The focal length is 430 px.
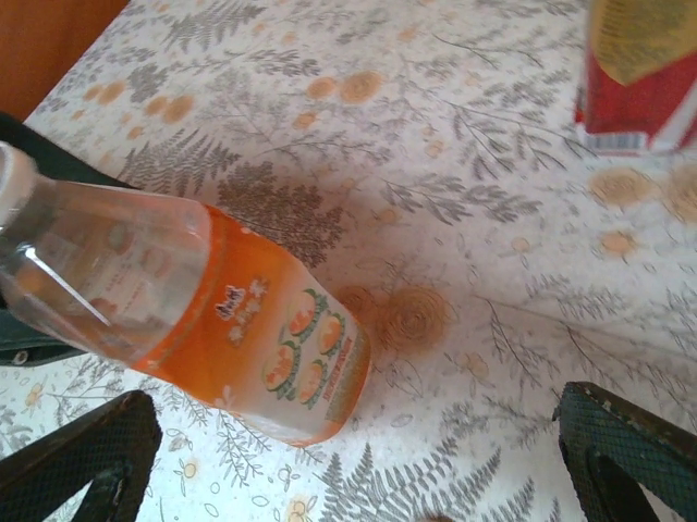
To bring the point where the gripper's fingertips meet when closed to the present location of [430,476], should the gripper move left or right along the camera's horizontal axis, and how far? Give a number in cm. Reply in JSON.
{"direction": "right", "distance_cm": 3.8}

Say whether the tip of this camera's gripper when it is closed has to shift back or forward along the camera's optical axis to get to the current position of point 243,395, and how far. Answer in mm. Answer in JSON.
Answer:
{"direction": "forward", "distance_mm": 40}

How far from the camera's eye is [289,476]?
0.234 m

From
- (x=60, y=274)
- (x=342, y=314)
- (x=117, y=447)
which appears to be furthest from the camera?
(x=342, y=314)

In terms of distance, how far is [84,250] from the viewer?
110 millimetres

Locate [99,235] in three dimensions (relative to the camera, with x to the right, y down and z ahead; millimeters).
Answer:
(-67, -8, 112)

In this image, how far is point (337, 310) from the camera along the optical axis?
0.181 metres

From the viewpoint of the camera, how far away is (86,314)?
0.365 feet

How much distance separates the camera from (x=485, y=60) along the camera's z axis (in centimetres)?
32.8

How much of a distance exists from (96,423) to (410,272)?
21.0 cm

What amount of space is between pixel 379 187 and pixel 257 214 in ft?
0.331

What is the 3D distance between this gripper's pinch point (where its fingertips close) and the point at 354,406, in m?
0.128

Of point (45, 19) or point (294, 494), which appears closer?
point (294, 494)

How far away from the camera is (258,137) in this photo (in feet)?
1.257

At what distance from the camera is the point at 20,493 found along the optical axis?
0.058 m

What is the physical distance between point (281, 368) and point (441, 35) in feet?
1.081

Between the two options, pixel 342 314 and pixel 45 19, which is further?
pixel 45 19

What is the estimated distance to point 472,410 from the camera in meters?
0.217

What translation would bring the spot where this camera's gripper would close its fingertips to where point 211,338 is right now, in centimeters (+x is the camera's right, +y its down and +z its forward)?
(-4.2, -1.1, 2.7)

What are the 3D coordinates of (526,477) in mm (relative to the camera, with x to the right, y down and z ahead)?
(82, 99, 195)

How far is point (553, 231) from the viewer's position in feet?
0.805

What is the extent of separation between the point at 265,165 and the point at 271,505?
25.5 cm

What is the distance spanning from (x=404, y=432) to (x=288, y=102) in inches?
11.97

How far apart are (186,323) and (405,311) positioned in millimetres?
159

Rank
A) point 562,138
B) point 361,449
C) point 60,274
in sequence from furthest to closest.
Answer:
1. point 562,138
2. point 361,449
3. point 60,274

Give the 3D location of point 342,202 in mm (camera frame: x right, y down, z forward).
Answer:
(-6, -46, 312)

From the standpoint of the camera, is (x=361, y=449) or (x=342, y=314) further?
(x=361, y=449)
